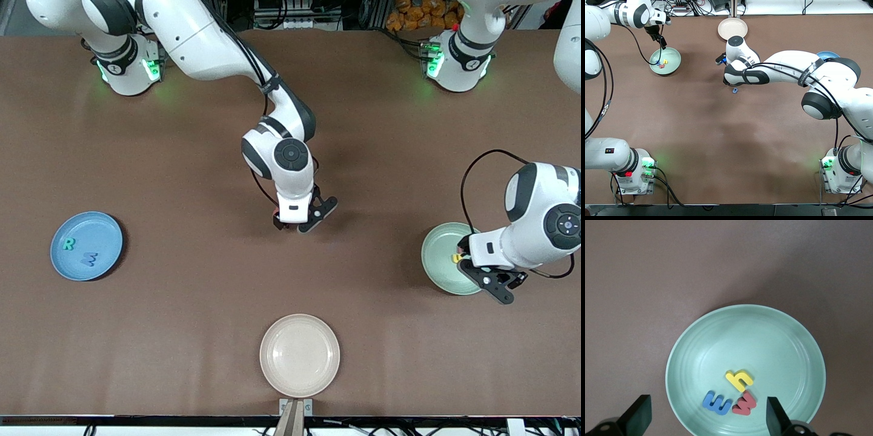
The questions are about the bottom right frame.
Based on the photo, the length of the red letter at pixel <744, 403> is estimated at 3.2 centimetres.
The distance between the lens and the green plate at pixel <761, 334> is 25.2 centimetres.
